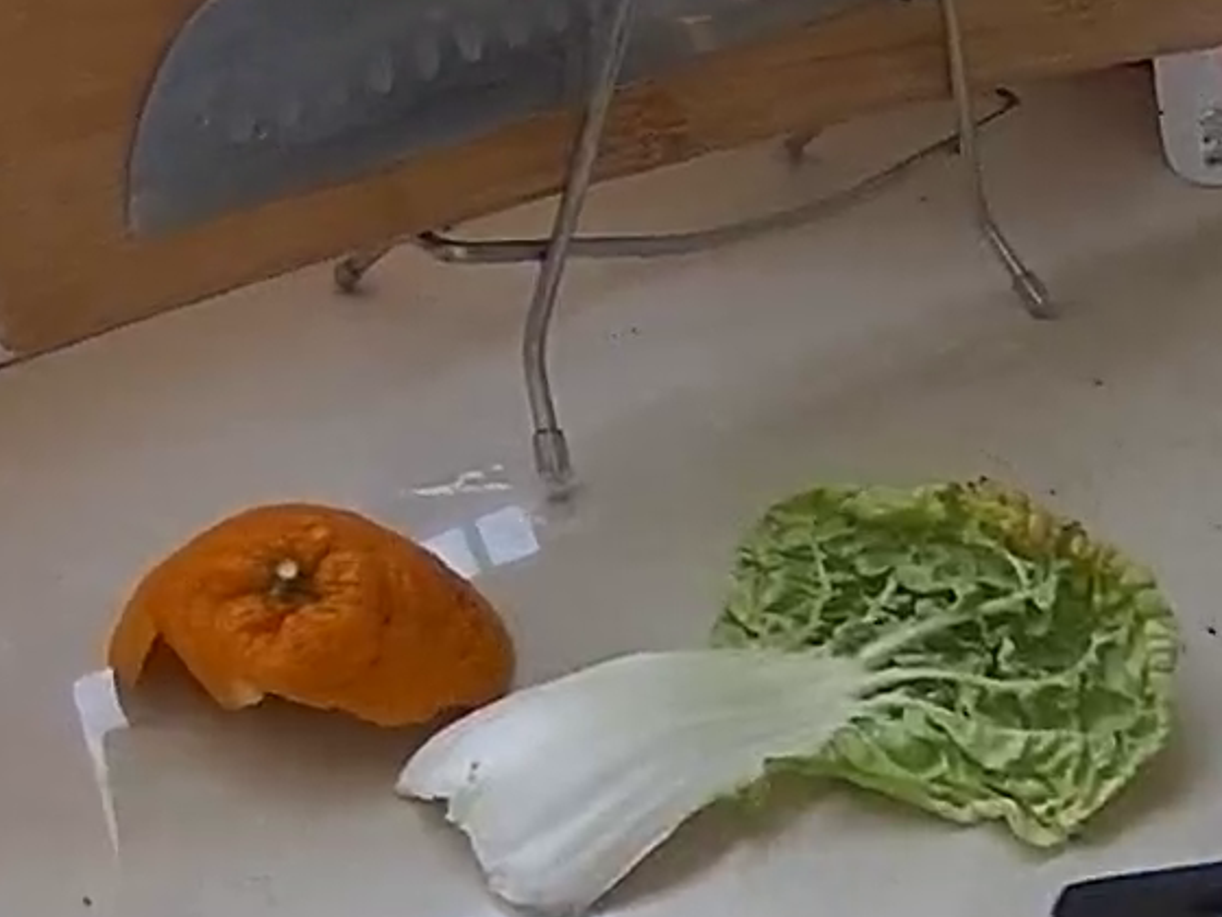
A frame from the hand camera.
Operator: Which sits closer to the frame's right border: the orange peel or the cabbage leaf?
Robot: the cabbage leaf
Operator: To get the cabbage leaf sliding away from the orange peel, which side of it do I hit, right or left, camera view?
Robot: left
